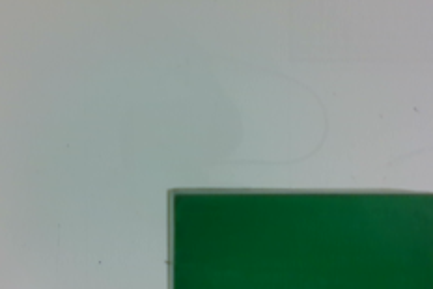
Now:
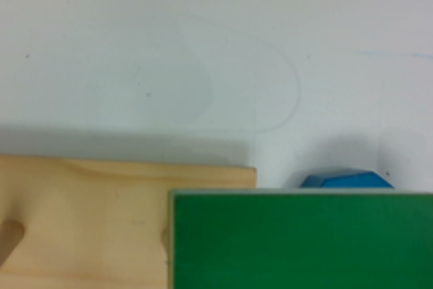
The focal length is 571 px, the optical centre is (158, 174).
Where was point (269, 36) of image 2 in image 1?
hidden
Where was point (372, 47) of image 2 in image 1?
hidden
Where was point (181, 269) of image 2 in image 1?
on the gripper
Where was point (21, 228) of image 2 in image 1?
out of view
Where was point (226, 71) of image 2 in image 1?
hidden
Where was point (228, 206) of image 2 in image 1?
on the gripper
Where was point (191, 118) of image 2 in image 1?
out of view
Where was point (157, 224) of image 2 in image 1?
out of view
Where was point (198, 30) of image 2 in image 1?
hidden
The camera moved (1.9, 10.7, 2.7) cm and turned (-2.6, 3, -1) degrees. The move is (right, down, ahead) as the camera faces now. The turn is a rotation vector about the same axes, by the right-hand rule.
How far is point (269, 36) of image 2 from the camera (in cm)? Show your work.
Match in image 1: hidden, so can't triangulate
Depth by eye ≈ 34.5 cm
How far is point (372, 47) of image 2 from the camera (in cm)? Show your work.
Match in image 1: hidden, so can't triangulate
Depth by eye ≈ 35.0 cm
